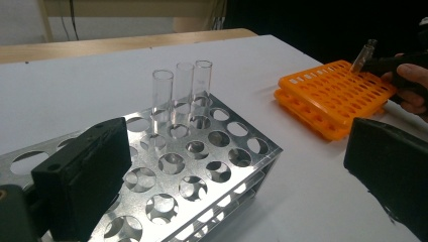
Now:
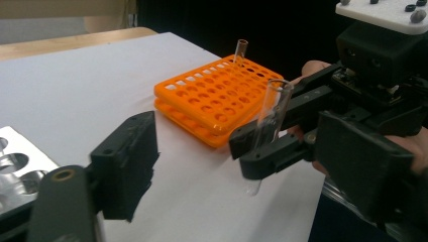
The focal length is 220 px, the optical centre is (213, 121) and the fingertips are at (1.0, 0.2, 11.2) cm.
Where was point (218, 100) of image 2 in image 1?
[337, 98]
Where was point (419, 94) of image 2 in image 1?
out of view
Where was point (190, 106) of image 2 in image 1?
[314, 99]
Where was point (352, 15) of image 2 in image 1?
out of view
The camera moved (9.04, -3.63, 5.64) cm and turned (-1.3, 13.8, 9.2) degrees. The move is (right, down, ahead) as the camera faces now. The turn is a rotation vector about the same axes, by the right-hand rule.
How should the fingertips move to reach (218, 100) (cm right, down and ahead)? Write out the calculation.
In image 1: (337, 98)
Lens distortion: small
With the camera's turn undone = (337, 98) rotated by (1.3, -13.8, -9.2) degrees = (270, 82)
Disparity in x = 270 - 218 = 52 px
Pixels from centre = 270 - 213 = 57 px
Depth = (focal length * move right - pixels from centre * move ahead) / disparity = (220 * 9.04 - 57 * 5.64) / 52 = (1988.8 - 321.48) / 52 = 1667.32 / 52 = 32.1 cm
Right of the camera = (x - centre x) * depth / focal length = (218 - 213) * 32.1 / 220 = 0.7 cm
Down from the camera = (y - centre y) * depth / focal length = (100 - 121) * 32.1 / 220 = -3.1 cm
From the fingertips = (right, down, depth) - fingertips = (0.7, -3.1, 32.1) - (1.0, 0.2, 11.2) = (-0.3, -3.3, 20.9) cm
Between the fingers? no
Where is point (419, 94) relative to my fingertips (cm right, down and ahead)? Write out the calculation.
In image 1: out of view, so can't triangulate
Depth by eye: about 13.7 cm
Right of the camera = (x - centre x) * depth / focal length = (419 - 213) * 13.7 / 220 = 12.8 cm
Down from the camera = (y - centre y) * depth / focal length = (94 - 121) * 13.7 / 220 = -1.7 cm
From the fingertips = (right, down, depth) - fingertips = (12.8, -1.7, 13.7) - (1.0, 0.2, 11.2) = (11.8, -1.9, 2.5) cm
Between the fingers? no
